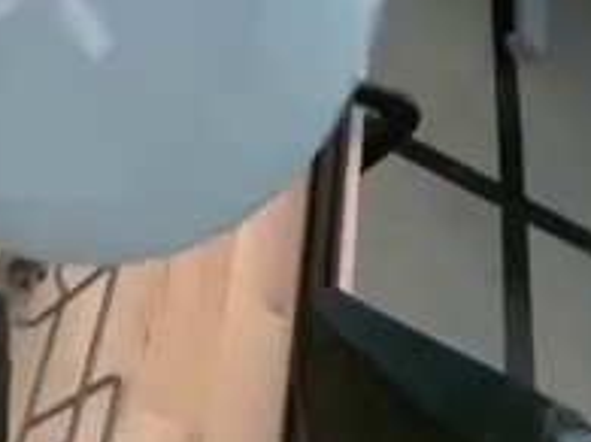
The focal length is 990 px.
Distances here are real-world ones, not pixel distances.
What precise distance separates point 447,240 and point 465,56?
574 mm

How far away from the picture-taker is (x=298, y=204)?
75.1 cm

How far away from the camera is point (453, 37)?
249.6 centimetres

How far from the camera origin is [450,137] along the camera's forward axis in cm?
230.4

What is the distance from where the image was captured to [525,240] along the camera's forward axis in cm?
227.2

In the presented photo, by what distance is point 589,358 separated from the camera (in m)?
2.21

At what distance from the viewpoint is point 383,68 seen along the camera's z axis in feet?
7.52

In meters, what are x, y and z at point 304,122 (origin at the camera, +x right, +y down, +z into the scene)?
(0.002, -0.034, 0.348)

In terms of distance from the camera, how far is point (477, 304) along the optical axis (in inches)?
82.23

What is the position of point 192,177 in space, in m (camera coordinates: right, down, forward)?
(-0.039, -0.016, 0.362)

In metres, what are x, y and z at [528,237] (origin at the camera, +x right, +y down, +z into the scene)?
(0.478, 0.030, 2.285)

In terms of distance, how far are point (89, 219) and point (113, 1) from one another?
0.290 feet

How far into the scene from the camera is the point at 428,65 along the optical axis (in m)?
2.39

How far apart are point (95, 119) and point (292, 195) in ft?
1.31

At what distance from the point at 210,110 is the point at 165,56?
25 mm

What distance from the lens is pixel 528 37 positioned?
2.59 metres
